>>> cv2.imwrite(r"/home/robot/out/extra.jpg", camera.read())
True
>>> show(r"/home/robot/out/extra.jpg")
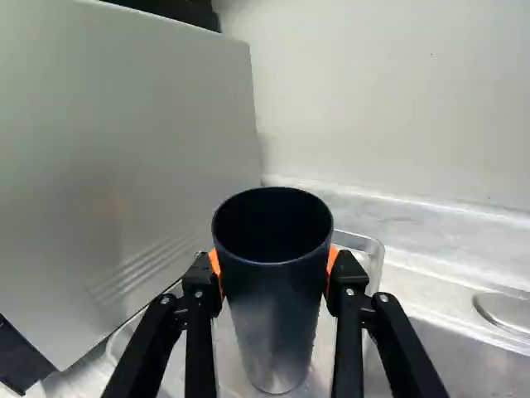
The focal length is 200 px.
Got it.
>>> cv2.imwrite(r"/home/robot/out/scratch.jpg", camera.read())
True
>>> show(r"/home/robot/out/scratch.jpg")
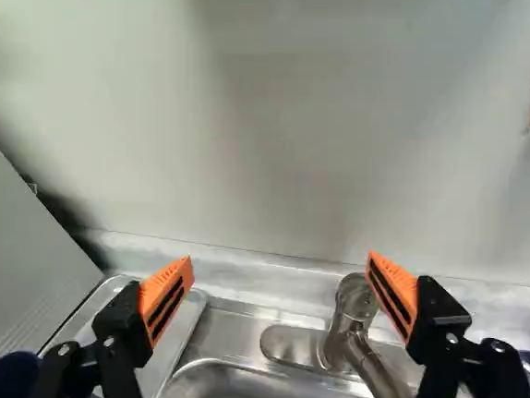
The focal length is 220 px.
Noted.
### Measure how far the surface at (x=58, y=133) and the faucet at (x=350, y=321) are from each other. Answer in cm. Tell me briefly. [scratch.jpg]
Straight line: 49.4 cm.

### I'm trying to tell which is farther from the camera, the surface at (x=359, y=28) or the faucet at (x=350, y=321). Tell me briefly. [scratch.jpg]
I think the faucet at (x=350, y=321).

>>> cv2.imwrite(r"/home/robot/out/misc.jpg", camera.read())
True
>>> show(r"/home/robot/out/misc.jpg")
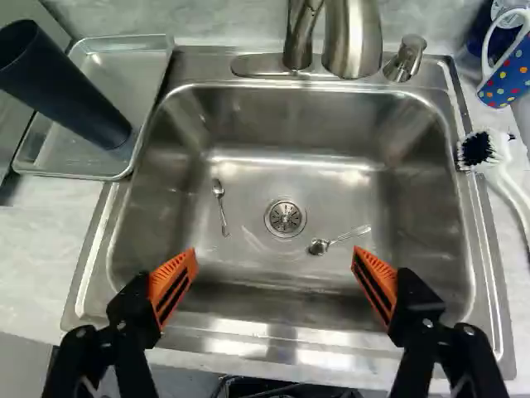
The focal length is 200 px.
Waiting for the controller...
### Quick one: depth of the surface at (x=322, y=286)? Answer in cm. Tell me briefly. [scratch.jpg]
37.7 cm from the camera.

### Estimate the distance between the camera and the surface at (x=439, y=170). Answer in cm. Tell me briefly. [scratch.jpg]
Estimated at 24.3 cm.

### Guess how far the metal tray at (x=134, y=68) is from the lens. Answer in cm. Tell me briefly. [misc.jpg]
Somewhere near 41.3 cm.

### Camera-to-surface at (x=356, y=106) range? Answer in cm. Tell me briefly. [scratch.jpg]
About 22.8 cm from the camera.

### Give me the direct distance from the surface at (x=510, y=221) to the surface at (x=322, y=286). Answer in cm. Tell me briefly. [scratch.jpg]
roughly 27.2 cm

